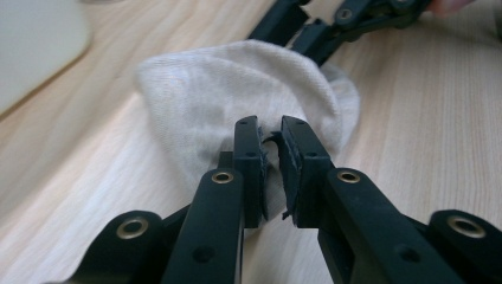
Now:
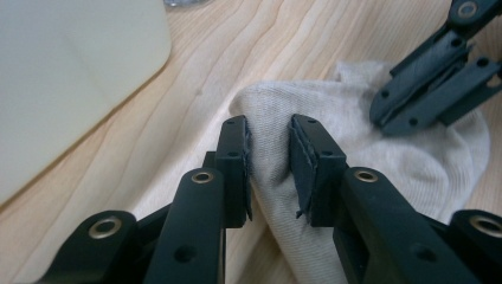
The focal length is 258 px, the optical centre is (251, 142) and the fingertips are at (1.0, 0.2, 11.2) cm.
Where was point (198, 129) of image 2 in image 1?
[116, 107]
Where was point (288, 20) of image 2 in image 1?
[205, 11]
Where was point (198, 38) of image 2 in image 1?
[120, 27]
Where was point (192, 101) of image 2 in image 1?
[111, 83]
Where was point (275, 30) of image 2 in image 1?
[193, 19]
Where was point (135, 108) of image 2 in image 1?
[56, 90]
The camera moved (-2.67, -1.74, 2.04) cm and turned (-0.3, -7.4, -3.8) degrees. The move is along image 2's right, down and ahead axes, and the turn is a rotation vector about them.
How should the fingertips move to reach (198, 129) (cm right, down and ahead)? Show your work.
Match in image 1: (116, 107)
Lens distortion: small
With the camera's turn undone = (116, 107) rotated by (0.3, 7.4, 3.8) degrees = (158, 100)
Disparity in x = 158 - 198 = -40 px
Pixels from centre = 158 - 251 = -93 px
Depth = (focal length * move right - pixels from centre * move ahead) / disparity = (258 * (-2.67) - (-93) * 2.04) / (-40) = (-688.86 - (-189.72)) / (-40) = -499.14 / (-40) = 12.5 cm
Right of the camera = (x - centre x) * depth / focal length = (198 - 251) * 12.5 / 258 = -2.6 cm
Down from the camera = (y - centre y) * depth / focal length = (129 - 142) * 12.5 / 258 = -0.6 cm
From the fingertips = (right, down, depth) - fingertips = (-2.6, -0.6, 12.5) - (1.0, 0.2, 11.2) = (-3.6, -0.8, 1.3) cm
Between the fingers? no
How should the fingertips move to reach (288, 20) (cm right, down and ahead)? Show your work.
Match in image 1: (205, 11)
Lens distortion: small
With the camera's turn undone = (205, 11) rotated by (0.3, 7.4, 3.8) degrees = (247, 9)
Disparity in x = 247 - 288 = -41 px
Pixels from centre = 247 - 251 = -4 px
Depth = (focal length * move right - pixels from centre * move ahead) / disparity = (258 * (-2.67) - (-4) * 2.04) / (-41) = (-688.86 - (-8.16)) / (-41) = -680.7 / (-41) = 16.6 cm
Right of the camera = (x - centre x) * depth / focal length = (288 - 251) * 16.6 / 258 = 2.4 cm
Down from the camera = (y - centre y) * depth / focal length = (20 - 142) * 16.6 / 258 = -7.8 cm
From the fingertips = (right, down, depth) - fingertips = (2.4, -7.8, 16.6) - (1.0, 0.2, 11.2) = (1.4, -8.0, 5.4) cm
Between the fingers? no
